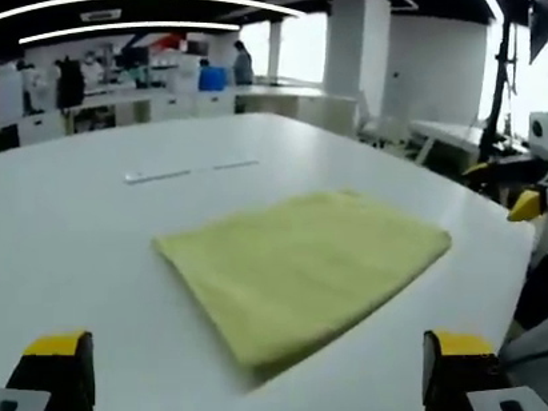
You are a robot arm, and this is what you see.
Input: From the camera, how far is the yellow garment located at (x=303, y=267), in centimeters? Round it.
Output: 31 centimetres
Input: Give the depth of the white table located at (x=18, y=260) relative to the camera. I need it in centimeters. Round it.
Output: 24 centimetres
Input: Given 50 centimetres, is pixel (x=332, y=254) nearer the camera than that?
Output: Yes
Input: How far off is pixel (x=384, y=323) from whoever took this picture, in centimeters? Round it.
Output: 24 centimetres
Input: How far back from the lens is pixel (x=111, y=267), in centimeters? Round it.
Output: 27 centimetres
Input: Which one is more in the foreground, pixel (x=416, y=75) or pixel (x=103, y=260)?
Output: Pixel (x=103, y=260)
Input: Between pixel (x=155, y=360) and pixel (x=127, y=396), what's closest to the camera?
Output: Pixel (x=127, y=396)
